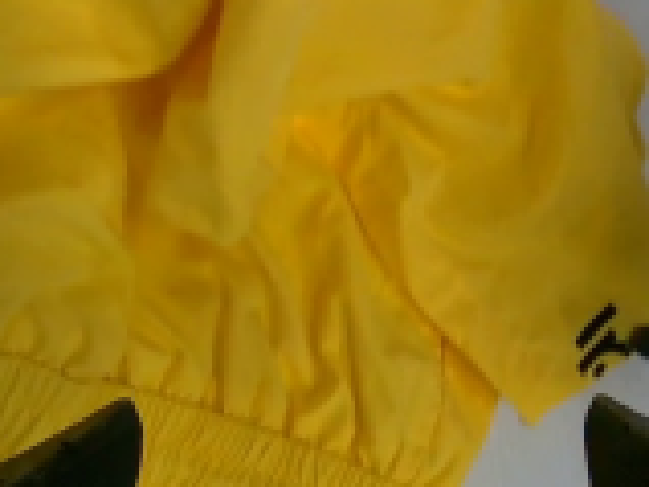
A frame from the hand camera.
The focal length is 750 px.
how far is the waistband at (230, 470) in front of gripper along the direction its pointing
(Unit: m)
approx. 0.050 m
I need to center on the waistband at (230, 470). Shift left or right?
left
